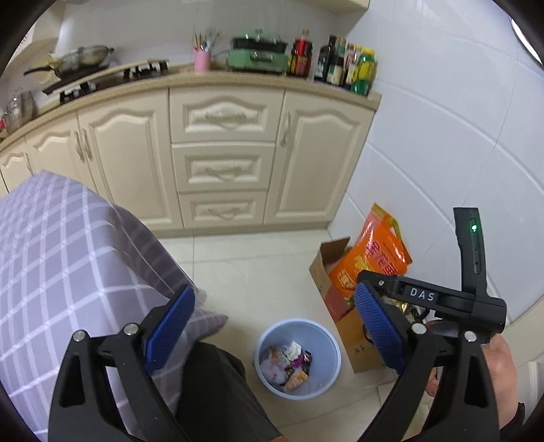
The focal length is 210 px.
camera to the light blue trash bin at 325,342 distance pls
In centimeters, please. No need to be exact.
57 cm.
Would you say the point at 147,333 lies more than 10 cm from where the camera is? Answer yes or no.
No.
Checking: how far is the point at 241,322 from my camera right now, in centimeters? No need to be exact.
79 cm.
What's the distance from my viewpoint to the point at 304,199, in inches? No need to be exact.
40 in.
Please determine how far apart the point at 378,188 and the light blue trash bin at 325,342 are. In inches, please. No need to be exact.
25 in.
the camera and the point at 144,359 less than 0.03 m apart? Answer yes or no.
No.
